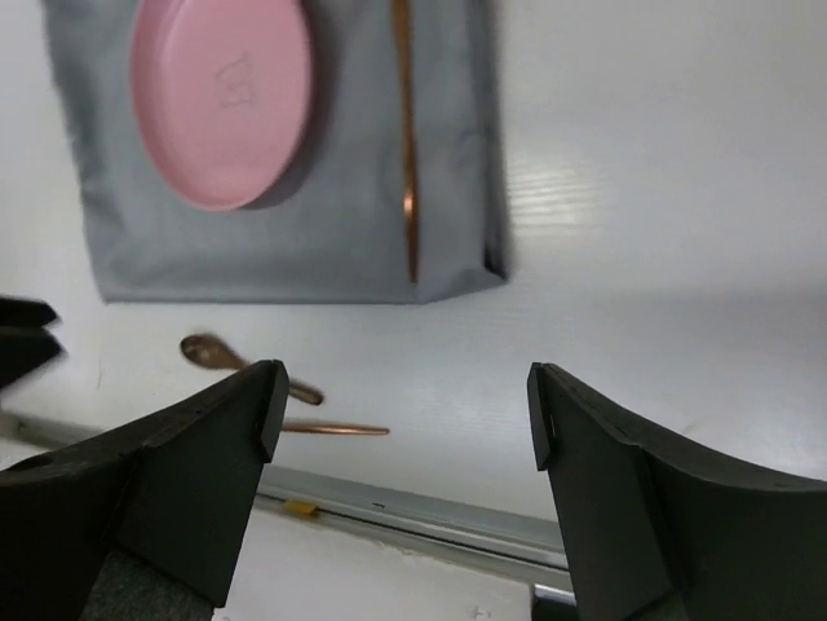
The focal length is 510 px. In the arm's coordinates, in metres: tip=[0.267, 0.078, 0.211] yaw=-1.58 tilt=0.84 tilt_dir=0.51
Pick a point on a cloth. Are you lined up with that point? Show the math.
Cloth: pixel (323, 238)
Spot straight below the gripper: (568, 291)
Gap right in the image: about -0.189 m
Gap up in the image: about 0.029 m
Image right, in the arm's axes = (cos(yaw), sin(yaw)) = (cos(-1.58), sin(-1.58)) = (-0.009, -1.000)
Image up, in the arm's axes = (-sin(yaw), cos(yaw)) = (1.000, -0.009)
Move = gap right * image right + gap up * image up = -0.189 * (-0.009, -1.000) + 0.029 * (1.000, -0.009) = (0.031, 0.189) m
New position = tip + move = (0.267, 0.078) + (0.031, 0.189) = (0.298, 0.267) m
Distance to move = sqrt(0.031^2 + 0.189^2) = 0.192 m
Lined up (within 0.02 m)? 0.192 >= 0.02, so no
